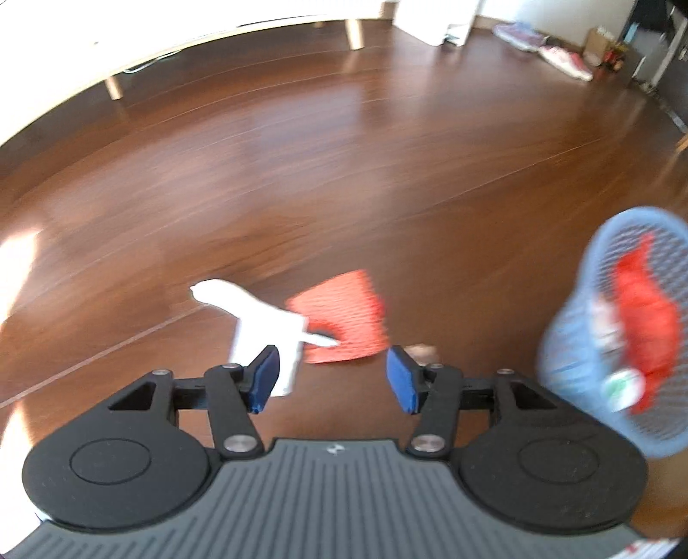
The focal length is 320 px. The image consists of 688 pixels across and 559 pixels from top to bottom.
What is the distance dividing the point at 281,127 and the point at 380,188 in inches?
8.42

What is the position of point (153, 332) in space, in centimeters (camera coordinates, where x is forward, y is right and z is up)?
(32.4, -22.5, -6.2)

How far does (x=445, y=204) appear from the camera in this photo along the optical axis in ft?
1.439

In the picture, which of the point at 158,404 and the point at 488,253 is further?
the point at 488,253

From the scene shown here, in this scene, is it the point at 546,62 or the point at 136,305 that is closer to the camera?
the point at 136,305

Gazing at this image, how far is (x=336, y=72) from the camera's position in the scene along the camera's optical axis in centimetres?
58.2

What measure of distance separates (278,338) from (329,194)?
0.218 meters

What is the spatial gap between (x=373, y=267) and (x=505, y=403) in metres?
0.317

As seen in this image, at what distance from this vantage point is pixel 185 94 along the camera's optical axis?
52.7 cm

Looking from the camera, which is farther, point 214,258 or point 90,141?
point 90,141

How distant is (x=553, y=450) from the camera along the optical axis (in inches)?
1.95

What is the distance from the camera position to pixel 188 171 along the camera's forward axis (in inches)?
16.96

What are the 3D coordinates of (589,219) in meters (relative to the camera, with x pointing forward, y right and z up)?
(0.459, 0.496, 0.122)

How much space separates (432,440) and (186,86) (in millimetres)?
775

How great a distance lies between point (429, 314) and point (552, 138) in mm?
599

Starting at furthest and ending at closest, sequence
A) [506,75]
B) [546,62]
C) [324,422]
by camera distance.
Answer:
1. [546,62]
2. [506,75]
3. [324,422]

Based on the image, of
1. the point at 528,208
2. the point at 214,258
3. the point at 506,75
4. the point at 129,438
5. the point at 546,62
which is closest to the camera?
the point at 129,438

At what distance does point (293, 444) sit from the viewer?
6.1 cm

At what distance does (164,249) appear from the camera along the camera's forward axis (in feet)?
1.218

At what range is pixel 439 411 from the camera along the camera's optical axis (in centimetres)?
7.3

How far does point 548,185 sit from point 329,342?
516mm

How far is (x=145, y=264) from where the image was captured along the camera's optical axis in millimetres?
360

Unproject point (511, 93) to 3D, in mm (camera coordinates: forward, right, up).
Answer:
(635, 471, 510)
